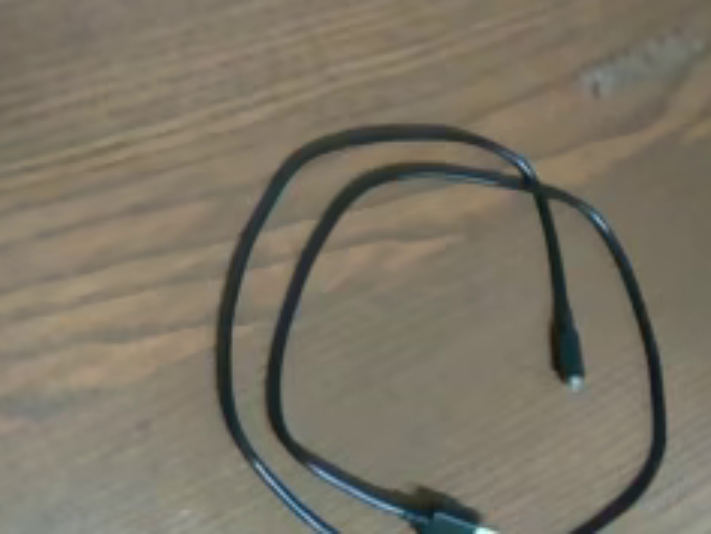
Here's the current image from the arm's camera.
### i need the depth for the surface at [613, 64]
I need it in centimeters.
49.3 cm

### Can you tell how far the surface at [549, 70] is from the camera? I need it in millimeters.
475 mm

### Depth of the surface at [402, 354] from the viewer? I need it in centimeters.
41.0 cm

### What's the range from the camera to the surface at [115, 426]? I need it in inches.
13.9 in

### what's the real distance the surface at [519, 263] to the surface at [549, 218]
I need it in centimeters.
2.7 cm

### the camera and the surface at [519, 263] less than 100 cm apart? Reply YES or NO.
YES

